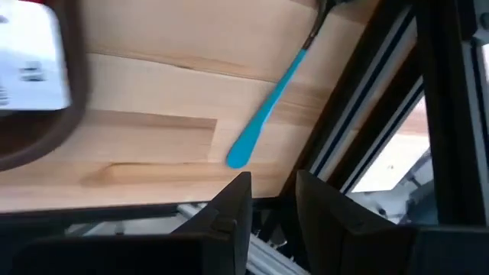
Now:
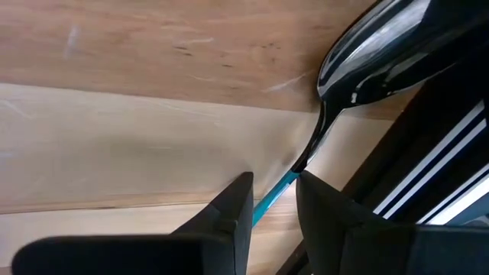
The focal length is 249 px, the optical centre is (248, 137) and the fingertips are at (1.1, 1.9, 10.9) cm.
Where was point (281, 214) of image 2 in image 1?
[294, 102]
